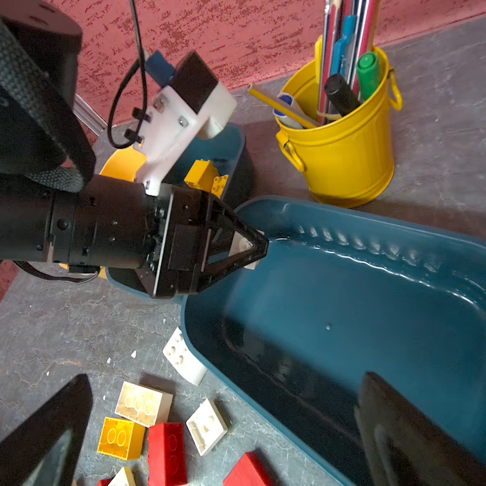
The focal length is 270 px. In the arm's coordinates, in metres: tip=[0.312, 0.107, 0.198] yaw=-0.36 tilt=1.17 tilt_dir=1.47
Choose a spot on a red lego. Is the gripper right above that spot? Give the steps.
Red lego: at (167, 434)
Where the gripper would land: (332, 424)
Gap right in the image ≈ -0.156 m
Gap up in the image ≈ -0.003 m
Image right, in the arm's axes = (cos(yaw), sin(yaw)) = (cos(-0.36), sin(-0.36)) = (0.936, -0.352)
Image up, in the arm's axes = (-sin(yaw), cos(yaw)) = (0.352, 0.936)
Move = gap right * image right + gap up * image up = -0.156 * (0.936, -0.352) + (-0.003) * (0.352, 0.936) = (-0.147, 0.052) m
Goal = tip + move = (0.312, 0.107) + (-0.147, 0.052) = (0.165, 0.159) m
Length of the move = sqrt((-0.147)^2 + 0.052^2) = 0.156 m
Lined up (within 0.02 m)? 0.156 >= 0.02, so no
